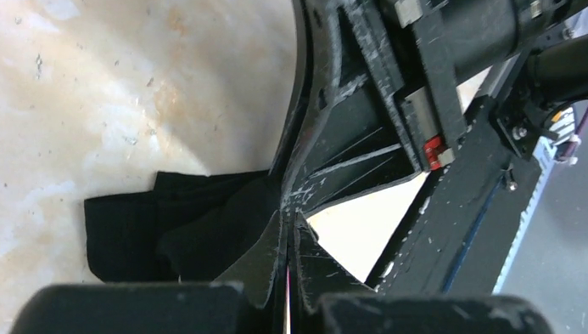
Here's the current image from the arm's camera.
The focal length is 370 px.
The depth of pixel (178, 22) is 20.6 centimeters.
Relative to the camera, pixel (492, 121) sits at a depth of 35.5 centimeters.
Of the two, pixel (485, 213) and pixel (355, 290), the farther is pixel (485, 213).
